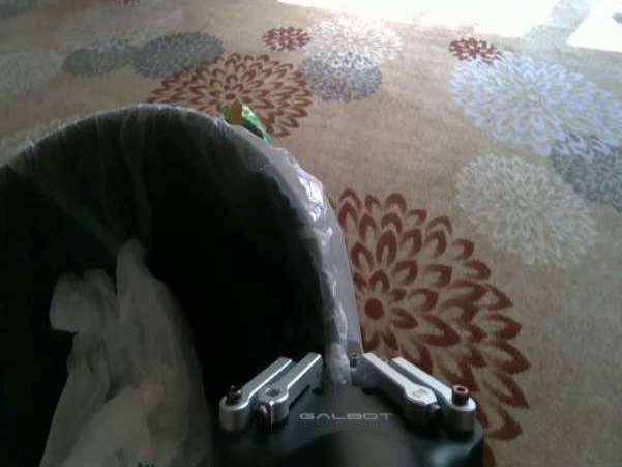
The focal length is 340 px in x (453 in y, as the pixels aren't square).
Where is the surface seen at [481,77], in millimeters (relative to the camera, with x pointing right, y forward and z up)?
(648, 1266, 445)

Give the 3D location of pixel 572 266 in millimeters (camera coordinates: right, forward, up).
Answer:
(592, 743, -56)

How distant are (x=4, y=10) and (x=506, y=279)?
243.8 centimetres

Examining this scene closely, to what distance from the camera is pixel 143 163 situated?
20.0cm

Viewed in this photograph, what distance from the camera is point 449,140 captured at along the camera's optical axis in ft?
3.38

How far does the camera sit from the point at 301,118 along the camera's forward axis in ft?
3.65

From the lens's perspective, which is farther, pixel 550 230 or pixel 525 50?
pixel 525 50

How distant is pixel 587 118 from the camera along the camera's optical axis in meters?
1.09

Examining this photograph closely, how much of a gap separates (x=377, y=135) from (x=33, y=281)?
96.3cm

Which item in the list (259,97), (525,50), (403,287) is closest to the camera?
(403,287)

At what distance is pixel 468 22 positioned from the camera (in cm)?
159.3

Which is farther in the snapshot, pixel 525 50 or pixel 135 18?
pixel 135 18

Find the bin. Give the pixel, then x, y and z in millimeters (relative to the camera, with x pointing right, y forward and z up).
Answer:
(139, 294), at (-104, 205, -28)

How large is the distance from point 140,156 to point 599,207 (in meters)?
1.07

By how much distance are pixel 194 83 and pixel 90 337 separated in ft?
3.99

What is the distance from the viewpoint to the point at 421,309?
0.69 m

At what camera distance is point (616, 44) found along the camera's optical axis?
1426 mm

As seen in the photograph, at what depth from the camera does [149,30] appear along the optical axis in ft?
5.21
